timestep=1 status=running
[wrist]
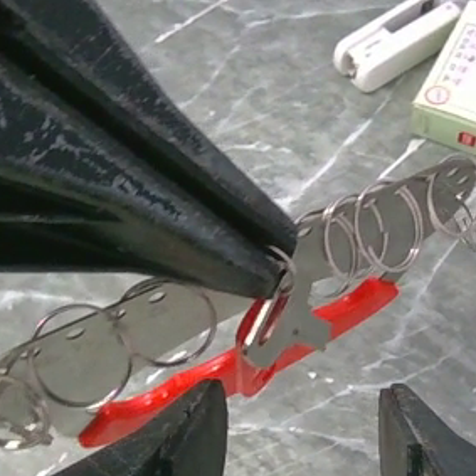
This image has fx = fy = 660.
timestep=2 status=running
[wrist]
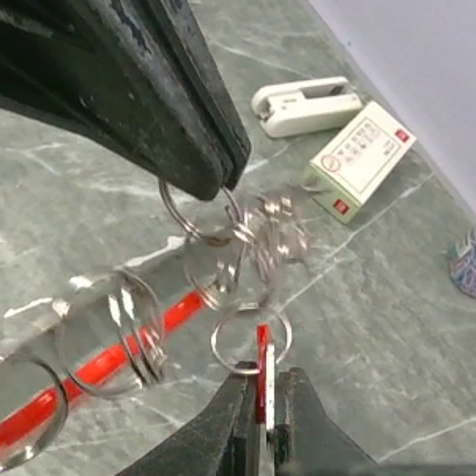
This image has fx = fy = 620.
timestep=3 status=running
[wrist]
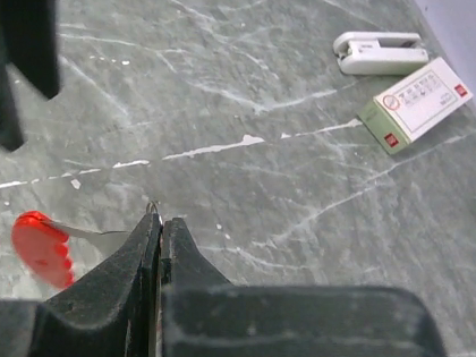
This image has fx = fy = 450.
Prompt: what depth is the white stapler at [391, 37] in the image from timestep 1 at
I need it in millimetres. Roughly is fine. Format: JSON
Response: {"estimate_mm": 491}

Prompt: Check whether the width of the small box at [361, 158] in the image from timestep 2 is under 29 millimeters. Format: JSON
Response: {"estimate": false}

